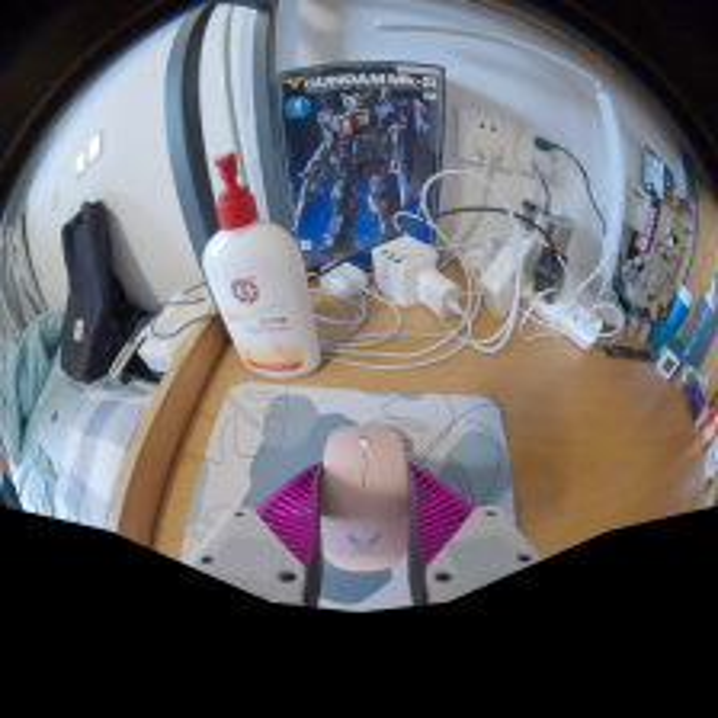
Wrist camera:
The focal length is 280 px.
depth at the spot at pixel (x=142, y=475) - 16.9 cm
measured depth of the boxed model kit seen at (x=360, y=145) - 25.5 cm
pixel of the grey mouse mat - (x=283, y=450)
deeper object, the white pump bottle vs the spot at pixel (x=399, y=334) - the spot at pixel (x=399, y=334)
